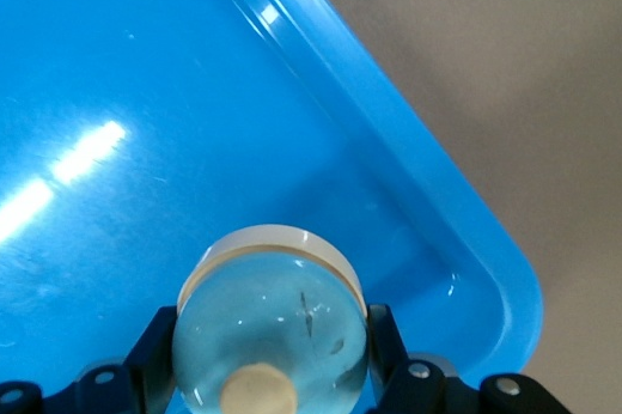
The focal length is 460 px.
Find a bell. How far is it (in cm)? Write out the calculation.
Position in the image: (272, 346)
Endpoints: (174, 332), (367, 332)
Size in pixels = 367 - 174 = 193 px
Actual size ≈ 5.5 cm
Depth = focal length × actual size / size in pixels = 460 × 5.5 / 193 = 13.1 cm
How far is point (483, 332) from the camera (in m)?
0.172
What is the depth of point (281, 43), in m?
0.172
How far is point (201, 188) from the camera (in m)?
0.185
